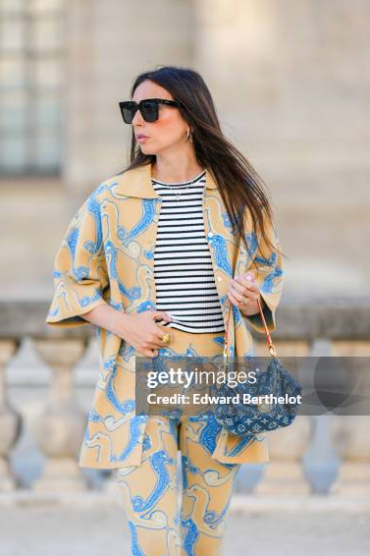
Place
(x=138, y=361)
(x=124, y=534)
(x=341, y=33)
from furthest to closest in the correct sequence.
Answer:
(x=341, y=33) → (x=124, y=534) → (x=138, y=361)

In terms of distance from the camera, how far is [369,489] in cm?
973

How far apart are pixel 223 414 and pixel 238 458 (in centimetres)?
28

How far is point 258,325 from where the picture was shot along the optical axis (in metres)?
6.48

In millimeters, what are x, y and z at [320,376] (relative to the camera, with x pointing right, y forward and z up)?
(392, 6828, -286)

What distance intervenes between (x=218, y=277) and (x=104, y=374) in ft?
1.31

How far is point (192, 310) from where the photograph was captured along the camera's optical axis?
6.12 m

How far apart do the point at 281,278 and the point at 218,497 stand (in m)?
0.64

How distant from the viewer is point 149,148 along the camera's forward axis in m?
6.21

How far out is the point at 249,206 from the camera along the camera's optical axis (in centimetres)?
630

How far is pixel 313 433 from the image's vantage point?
995 cm

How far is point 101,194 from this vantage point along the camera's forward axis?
247 inches

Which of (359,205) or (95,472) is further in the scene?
(359,205)

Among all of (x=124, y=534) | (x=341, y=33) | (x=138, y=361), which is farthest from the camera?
(x=341, y=33)

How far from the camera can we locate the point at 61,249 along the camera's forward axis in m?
6.36

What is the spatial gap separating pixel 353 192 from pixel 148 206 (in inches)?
713

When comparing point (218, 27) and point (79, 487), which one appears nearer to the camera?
point (79, 487)

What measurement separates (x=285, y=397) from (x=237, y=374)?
0.14m

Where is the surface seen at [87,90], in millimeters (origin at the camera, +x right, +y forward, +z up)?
(-1143, 27727, 2199)

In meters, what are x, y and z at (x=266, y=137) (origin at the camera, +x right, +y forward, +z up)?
(0.85, 24.57, 1.47)

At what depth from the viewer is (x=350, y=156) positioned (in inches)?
950

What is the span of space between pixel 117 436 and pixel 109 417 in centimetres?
9

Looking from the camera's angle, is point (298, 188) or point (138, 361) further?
point (298, 188)
